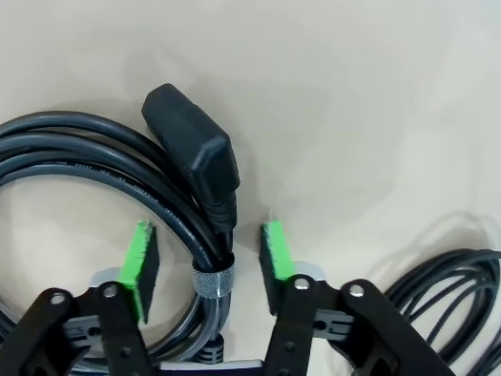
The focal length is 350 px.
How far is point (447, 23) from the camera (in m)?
0.136
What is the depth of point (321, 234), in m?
0.157
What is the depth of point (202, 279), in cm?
13.5
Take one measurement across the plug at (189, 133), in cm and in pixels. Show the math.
Real span ≈ 5.2 cm
Endpoints: (159, 87), (236, 207)
Span in the image = √((236 − 159)² + (207 − 87)²) = 143 px
